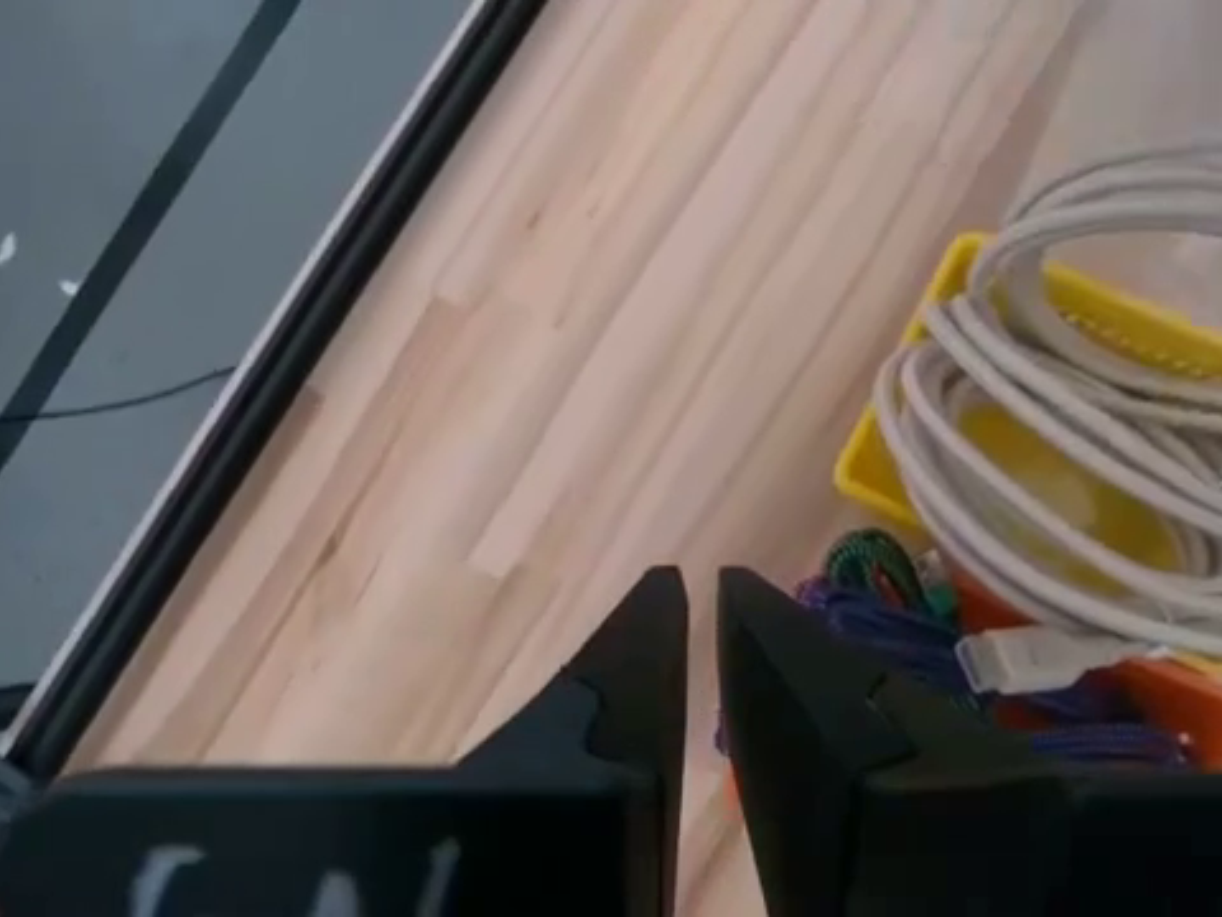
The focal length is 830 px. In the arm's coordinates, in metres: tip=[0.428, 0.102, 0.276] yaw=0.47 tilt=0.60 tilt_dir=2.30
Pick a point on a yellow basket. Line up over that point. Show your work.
Yellow basket: pixel (1126, 322)
Where the gripper would land: (759, 643)
Error right in the picture ≈ 0.145 m
Error up in the picture ≈ 0.118 m
Picture right, in the arm's axes = (cos(yaw), sin(yaw)) = (cos(0.47), sin(0.47)) = (0.892, 0.453)
Picture up, in the arm's axes = (-sin(yaw), cos(yaw)) = (-0.453, 0.892)
Move = error right × picture right + error up × picture up = 0.145 × (0.892, 0.453) + 0.118 × (-0.453, 0.892) = (0.076, 0.171) m
New position = tip + move = (0.428, 0.102) + (0.076, 0.171) = (0.504, 0.273) m
Distance to move = √(0.076² + 0.171²) = 0.187 m
Already lined up (within 0.02 m)? 0.187 ≥ 0.02, so no
